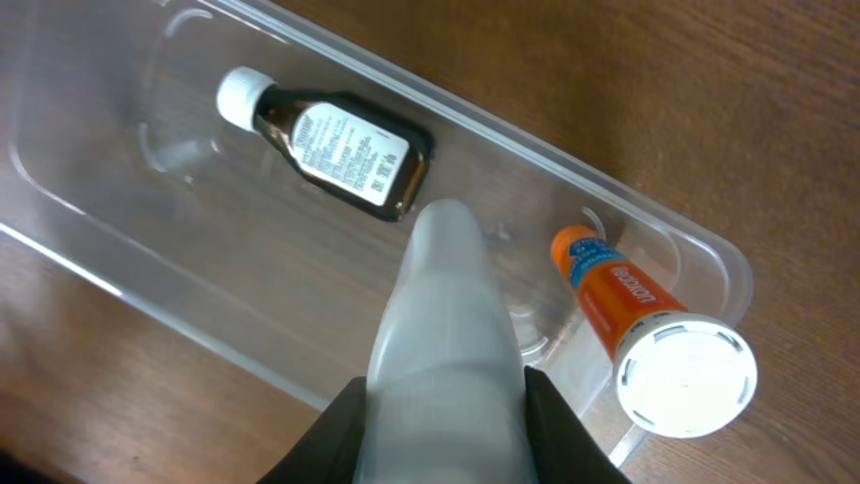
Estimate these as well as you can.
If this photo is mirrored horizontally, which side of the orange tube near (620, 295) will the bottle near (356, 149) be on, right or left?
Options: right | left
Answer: right
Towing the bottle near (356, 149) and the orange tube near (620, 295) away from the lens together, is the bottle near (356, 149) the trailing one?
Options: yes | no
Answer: no
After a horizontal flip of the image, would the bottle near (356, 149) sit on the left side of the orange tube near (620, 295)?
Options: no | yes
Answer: no
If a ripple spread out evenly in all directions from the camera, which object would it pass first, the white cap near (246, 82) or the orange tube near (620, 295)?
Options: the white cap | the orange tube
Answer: the orange tube
